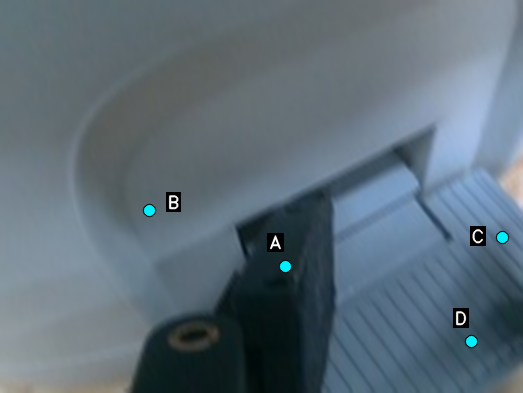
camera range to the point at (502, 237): 9.9 cm
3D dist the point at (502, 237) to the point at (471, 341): 2.1 cm
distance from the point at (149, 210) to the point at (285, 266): 1.9 cm
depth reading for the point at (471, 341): 8.9 cm
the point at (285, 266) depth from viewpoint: 7.4 cm
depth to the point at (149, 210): 7.7 cm
